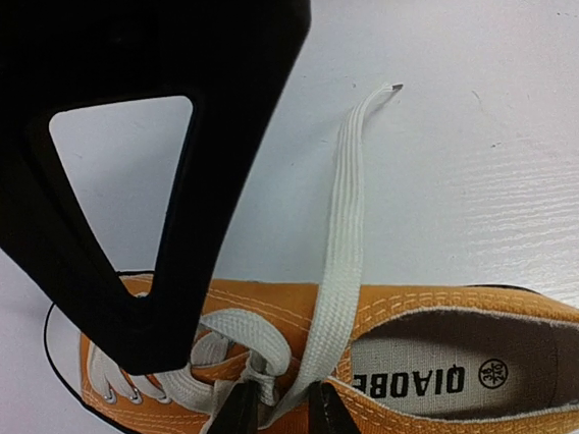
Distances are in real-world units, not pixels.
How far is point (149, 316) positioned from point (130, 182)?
19.3cm

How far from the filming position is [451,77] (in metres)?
0.181

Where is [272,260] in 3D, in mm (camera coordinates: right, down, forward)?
(-8, 21, 171)

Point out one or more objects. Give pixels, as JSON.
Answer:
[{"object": "white lace", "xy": [347, 215]}]

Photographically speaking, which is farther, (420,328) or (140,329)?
(420,328)

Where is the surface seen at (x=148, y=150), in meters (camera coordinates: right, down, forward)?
(-0.105, -0.050, 0.241)

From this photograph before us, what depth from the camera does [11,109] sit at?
0.123 ft

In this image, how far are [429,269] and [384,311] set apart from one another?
70mm

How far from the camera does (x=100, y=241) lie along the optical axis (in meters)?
0.221

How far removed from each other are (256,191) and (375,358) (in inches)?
4.36

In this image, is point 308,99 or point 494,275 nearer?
point 494,275

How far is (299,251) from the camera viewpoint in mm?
169

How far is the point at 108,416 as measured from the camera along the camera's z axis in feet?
0.422

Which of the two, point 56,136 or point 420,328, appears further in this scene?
point 56,136

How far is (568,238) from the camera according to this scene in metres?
0.125

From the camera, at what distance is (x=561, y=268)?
12.2 centimetres

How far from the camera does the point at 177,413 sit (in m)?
0.115

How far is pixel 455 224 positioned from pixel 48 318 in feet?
0.700
